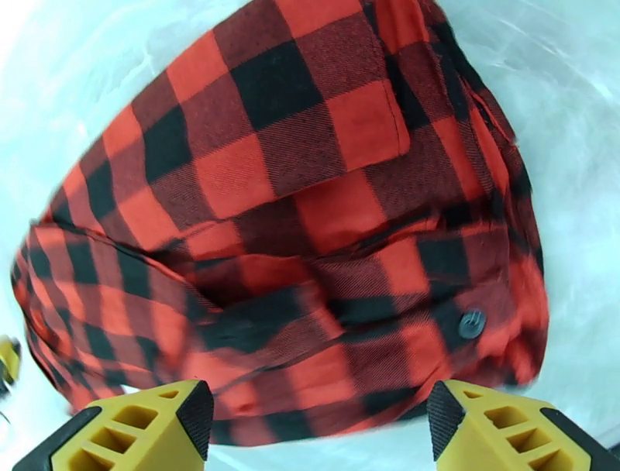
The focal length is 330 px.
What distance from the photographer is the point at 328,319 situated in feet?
0.56

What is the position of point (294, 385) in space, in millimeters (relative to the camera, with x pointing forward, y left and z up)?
(180, 14, -88)

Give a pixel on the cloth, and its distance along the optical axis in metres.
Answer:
[310, 194], 0.161 metres

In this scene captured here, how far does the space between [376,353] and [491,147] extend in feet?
0.38

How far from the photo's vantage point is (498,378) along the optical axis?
13.9 centimetres

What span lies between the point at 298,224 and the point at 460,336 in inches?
3.82

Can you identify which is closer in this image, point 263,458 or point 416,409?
point 416,409

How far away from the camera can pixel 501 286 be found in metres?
0.13

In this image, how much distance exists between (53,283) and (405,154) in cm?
33.9

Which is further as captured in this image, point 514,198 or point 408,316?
point 408,316

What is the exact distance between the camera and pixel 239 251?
18.1cm

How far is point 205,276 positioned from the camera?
18.1cm

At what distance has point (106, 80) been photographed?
194 mm

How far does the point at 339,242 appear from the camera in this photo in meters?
0.16

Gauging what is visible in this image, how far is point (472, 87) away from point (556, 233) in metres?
0.09

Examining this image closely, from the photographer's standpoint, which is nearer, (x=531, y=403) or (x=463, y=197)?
(x=531, y=403)

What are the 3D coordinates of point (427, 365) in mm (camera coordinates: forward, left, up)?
(144, -53, -62)

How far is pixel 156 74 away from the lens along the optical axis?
0.18 m
